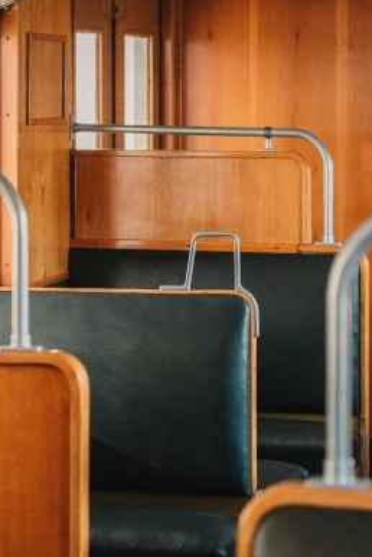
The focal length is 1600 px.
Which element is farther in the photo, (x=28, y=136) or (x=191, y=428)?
(x=28, y=136)

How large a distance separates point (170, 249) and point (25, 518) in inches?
146

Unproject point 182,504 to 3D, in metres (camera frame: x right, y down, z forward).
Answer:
(-0.01, 0.66, 4.61)

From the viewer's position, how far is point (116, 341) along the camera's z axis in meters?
4.66

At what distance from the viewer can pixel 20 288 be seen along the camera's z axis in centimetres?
312

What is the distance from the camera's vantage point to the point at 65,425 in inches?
122

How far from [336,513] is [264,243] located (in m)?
4.42

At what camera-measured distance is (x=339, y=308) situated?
2.10 meters

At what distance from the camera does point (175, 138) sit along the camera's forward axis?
28.3 feet

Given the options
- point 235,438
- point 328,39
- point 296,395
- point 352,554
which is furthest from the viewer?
point 328,39

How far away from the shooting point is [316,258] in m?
6.22

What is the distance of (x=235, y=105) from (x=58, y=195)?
1927 millimetres

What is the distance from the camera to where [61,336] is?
15.4ft

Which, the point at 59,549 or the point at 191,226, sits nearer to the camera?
the point at 59,549

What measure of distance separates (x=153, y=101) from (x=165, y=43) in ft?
1.06

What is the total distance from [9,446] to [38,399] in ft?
0.37

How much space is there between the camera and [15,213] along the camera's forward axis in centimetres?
310

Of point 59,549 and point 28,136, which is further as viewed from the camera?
point 28,136

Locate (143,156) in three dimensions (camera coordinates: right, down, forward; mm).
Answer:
(-184, -529, 6963)

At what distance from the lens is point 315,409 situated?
6149 mm

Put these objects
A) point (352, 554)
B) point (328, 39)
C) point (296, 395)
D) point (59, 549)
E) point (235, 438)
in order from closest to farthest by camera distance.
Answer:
point (352, 554)
point (59, 549)
point (235, 438)
point (296, 395)
point (328, 39)

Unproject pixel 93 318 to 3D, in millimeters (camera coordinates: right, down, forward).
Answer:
(-273, 118, 4678)

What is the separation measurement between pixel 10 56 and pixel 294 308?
5.44ft
